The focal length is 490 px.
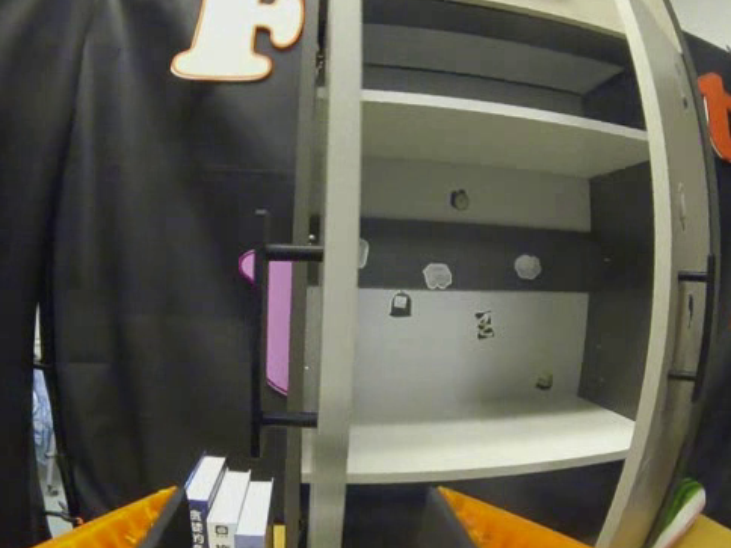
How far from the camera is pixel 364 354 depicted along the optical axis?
72.3 cm

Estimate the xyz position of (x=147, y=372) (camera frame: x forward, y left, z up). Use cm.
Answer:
(76.2, 37.6, -19.5)

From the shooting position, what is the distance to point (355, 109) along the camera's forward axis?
8.30 inches

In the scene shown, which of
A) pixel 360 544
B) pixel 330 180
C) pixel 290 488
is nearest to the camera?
pixel 330 180

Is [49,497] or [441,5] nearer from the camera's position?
[441,5]

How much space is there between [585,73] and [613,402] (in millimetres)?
585

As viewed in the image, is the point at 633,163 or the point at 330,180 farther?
the point at 633,163

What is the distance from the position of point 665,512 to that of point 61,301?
0.98 m

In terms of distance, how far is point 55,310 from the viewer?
67.5 cm

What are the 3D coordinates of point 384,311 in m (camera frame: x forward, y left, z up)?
(0.726, -0.029, -0.064)

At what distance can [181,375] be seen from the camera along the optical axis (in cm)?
77.6

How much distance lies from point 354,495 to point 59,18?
3.419 feet

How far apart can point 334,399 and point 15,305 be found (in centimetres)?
62.0

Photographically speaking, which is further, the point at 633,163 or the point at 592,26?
the point at 633,163

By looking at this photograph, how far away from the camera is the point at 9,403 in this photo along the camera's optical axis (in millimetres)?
553

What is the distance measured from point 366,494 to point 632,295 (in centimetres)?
54.9

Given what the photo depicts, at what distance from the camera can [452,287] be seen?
74.1cm

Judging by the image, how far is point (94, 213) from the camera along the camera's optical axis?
0.71 metres

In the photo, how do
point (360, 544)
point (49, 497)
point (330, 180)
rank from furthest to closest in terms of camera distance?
point (49, 497) > point (360, 544) > point (330, 180)

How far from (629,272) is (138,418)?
87.0cm

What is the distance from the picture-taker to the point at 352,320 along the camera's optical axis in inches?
8.32

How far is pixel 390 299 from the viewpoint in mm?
727

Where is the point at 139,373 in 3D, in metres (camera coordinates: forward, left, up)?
(0.758, 0.390, -0.198)
